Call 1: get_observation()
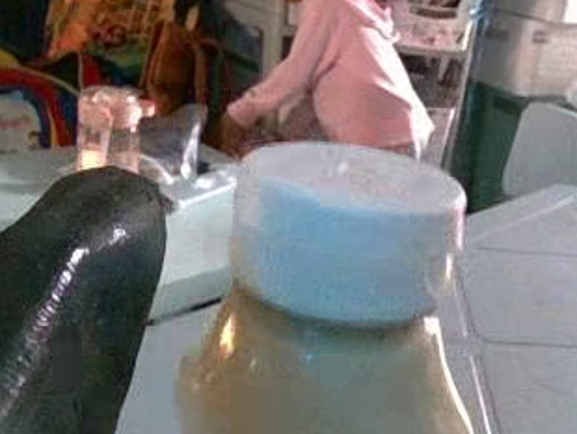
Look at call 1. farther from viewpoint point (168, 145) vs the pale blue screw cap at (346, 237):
point (168, 145)
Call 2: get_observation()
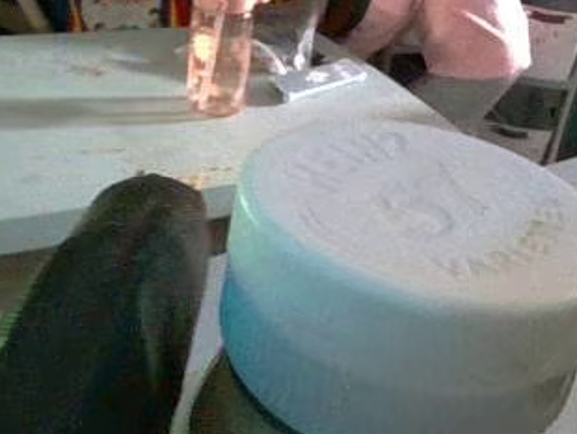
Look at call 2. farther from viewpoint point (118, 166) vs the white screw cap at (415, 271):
point (118, 166)
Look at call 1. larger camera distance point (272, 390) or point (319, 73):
point (319, 73)
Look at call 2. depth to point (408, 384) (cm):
6.4
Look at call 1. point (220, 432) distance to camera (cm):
10.8
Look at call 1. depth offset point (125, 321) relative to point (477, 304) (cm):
-31.9
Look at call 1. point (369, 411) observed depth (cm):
10.1
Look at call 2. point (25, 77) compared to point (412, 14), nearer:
point (25, 77)
